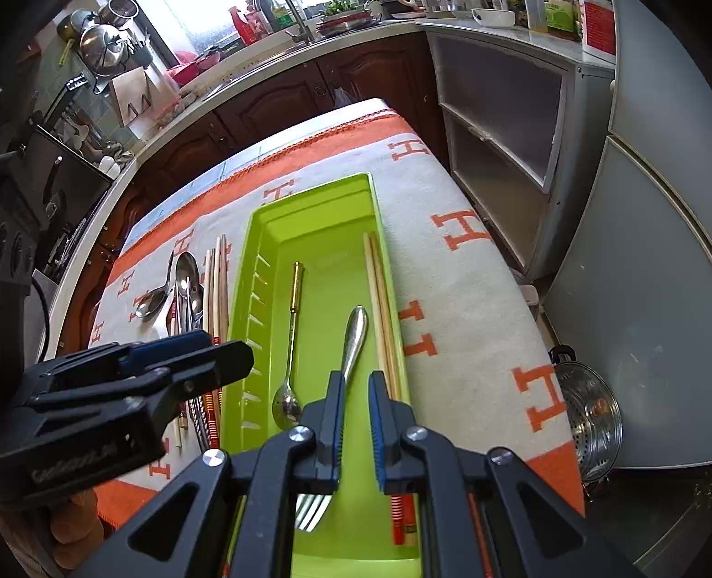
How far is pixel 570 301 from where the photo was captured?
0.547 metres

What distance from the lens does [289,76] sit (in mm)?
678

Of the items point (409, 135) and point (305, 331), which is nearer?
point (305, 331)

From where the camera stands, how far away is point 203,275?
30.2 centimetres

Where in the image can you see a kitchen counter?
[291, 62]

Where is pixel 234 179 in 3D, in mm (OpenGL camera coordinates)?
(-200, 186, -409)

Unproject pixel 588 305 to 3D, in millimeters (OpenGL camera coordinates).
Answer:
(524, -28, -467)

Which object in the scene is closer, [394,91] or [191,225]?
[191,225]

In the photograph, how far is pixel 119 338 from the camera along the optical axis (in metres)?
0.313

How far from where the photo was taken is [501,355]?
0.161 m

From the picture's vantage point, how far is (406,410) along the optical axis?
9.4 centimetres

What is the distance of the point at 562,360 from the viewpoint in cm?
51.8

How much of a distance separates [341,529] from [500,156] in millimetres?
800

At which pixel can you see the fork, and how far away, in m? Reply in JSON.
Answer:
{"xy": [354, 334], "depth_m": 0.196}

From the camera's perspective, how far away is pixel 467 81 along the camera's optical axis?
566mm

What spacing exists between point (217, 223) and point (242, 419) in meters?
0.289

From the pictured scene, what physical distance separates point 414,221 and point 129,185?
0.961m

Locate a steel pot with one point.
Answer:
(588, 416)

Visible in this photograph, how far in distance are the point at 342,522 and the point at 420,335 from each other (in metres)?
0.138

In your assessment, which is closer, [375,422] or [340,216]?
[375,422]
